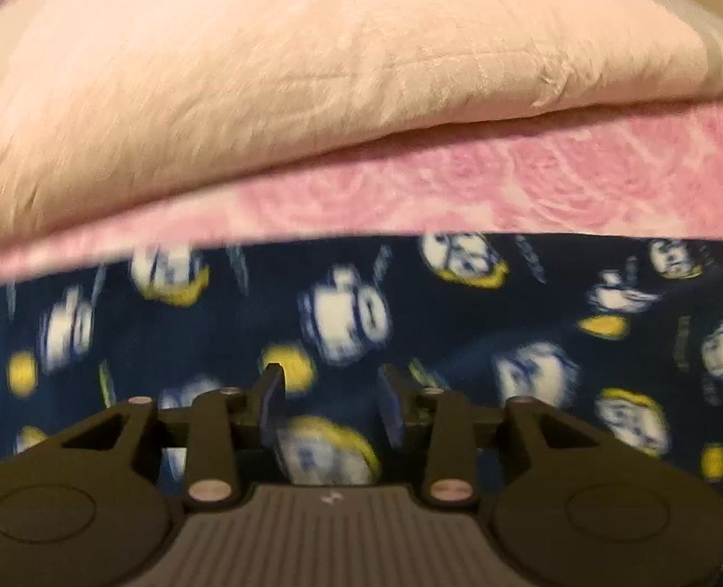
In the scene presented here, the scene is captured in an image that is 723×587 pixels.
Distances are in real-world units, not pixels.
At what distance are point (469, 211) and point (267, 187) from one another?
157 mm

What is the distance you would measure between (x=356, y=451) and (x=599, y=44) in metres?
0.433

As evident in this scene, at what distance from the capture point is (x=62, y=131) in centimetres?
24.5

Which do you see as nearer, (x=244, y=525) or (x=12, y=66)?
(x=244, y=525)

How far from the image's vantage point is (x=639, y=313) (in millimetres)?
237

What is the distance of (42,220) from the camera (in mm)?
275

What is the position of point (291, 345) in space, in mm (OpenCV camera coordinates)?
(-40, 30, 232)

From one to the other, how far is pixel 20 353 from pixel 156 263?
5.05 inches

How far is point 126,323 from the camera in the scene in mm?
239

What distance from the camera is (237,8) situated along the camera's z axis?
0.293 m

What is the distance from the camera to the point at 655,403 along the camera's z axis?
0.206 m

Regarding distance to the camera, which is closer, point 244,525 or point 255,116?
point 244,525

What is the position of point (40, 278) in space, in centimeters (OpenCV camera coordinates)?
(-25.1, -0.9, 25.3)

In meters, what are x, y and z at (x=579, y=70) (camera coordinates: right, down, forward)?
(0.220, -0.214, 0.322)

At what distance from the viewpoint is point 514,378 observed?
0.212m

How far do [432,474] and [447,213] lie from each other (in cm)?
25.4

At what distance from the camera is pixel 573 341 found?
227mm

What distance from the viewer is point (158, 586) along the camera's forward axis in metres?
0.038

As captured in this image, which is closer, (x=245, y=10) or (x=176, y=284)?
(x=176, y=284)

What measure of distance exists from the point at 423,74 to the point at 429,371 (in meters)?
0.228

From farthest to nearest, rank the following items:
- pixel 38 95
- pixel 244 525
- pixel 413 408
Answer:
pixel 38 95 > pixel 413 408 > pixel 244 525

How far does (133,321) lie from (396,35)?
0.971 ft

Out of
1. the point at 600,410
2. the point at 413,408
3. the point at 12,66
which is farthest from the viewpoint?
the point at 12,66
